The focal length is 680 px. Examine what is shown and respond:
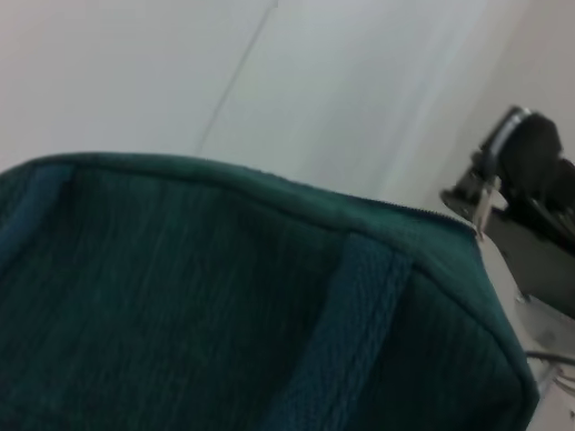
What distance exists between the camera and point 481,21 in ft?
4.424

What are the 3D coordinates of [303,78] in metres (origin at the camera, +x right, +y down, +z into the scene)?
(0.019, -0.169, 0.830)

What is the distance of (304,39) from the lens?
0.786m

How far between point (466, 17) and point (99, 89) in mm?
911

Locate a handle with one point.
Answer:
[350, 333]

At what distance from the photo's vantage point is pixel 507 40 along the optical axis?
62.07 inches

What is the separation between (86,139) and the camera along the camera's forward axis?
1.815 feet

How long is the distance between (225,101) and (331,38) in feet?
0.690

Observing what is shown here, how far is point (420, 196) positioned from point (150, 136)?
1.112m

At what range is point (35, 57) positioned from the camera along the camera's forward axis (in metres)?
0.470

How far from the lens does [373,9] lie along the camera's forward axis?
2.978ft

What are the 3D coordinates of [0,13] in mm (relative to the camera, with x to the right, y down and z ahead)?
(-183, -129, 431)

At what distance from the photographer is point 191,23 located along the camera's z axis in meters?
0.598

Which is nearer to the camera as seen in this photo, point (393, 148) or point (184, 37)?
point (184, 37)

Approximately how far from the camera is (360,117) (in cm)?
106.0

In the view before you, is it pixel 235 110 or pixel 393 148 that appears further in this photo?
pixel 393 148

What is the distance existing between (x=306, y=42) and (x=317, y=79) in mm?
79

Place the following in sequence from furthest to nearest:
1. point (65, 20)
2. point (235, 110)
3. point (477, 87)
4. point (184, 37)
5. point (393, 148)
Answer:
point (477, 87)
point (393, 148)
point (235, 110)
point (184, 37)
point (65, 20)
